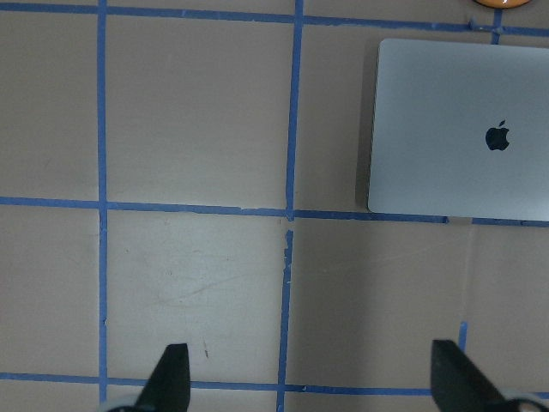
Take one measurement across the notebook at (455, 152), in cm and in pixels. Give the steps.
Actual span ~ 21.7 cm
Edges: (451, 217), (462, 43)
Span in the image = sqrt((462 - 451)**2 + (217 - 43)**2) = 174 px
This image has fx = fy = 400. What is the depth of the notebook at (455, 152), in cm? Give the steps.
Distance = focal length * actual span / span in the image = 400 * 21.7 / 174 = 49.9 cm
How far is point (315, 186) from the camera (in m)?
0.516
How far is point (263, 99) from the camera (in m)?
0.504
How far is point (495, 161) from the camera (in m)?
0.504
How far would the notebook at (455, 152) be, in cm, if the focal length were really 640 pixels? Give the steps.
Distance = focal length * actual span / span in the image = 640 * 21.7 / 174 = 79.8 cm
